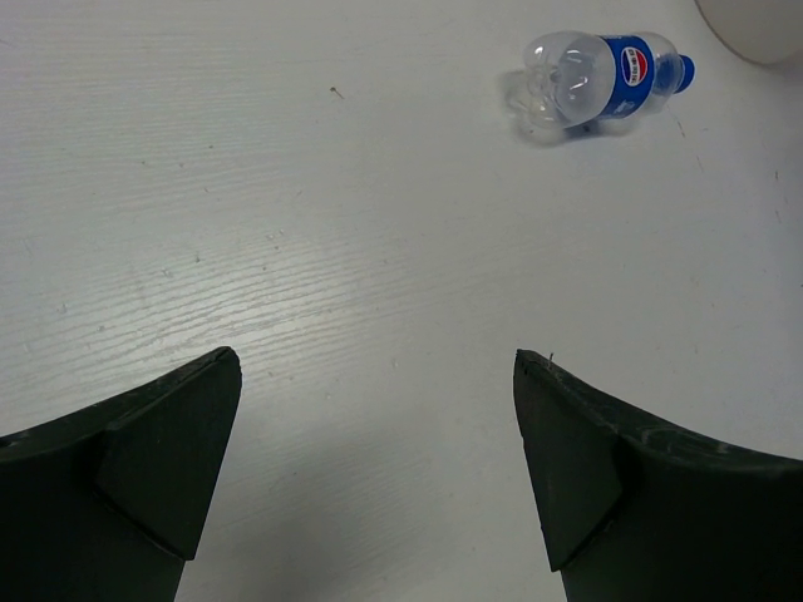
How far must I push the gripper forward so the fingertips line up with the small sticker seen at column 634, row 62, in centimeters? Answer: about 26.7 cm
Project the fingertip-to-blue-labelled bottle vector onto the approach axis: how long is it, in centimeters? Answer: about 25.7 cm
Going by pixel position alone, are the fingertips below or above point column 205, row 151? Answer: below
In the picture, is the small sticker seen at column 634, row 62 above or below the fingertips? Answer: above
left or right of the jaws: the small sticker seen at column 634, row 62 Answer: right
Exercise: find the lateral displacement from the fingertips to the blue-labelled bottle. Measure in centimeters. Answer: right by 13.6 cm
